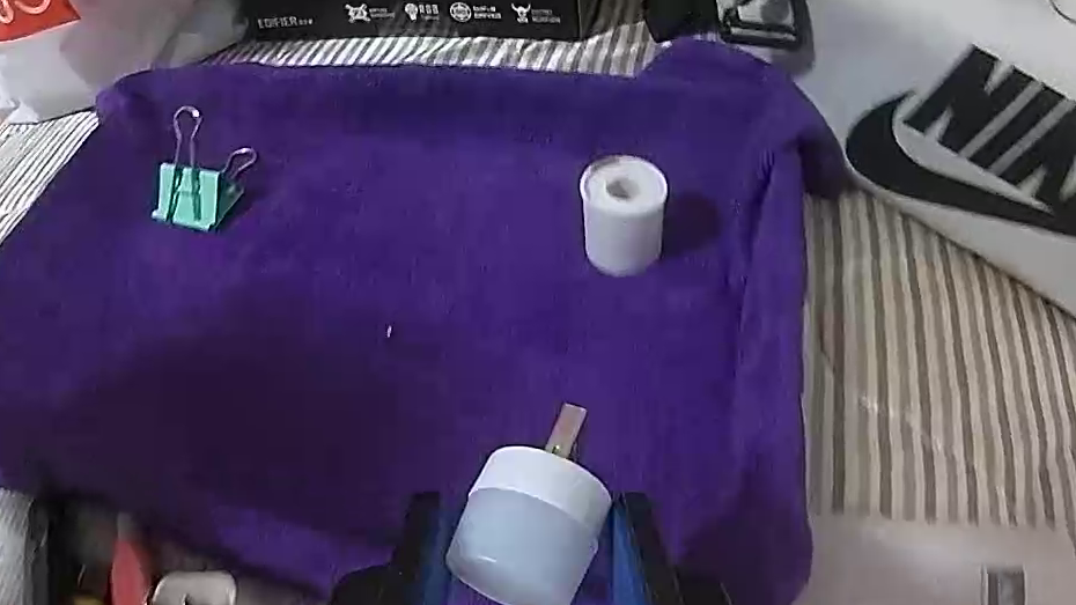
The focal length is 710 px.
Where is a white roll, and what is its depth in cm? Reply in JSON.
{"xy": [620, 191], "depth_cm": 24.5}
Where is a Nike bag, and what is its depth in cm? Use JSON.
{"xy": [1065, 24], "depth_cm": 16.4}
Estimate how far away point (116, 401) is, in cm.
24.3
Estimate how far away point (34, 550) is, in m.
0.193
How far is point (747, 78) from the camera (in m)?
0.255
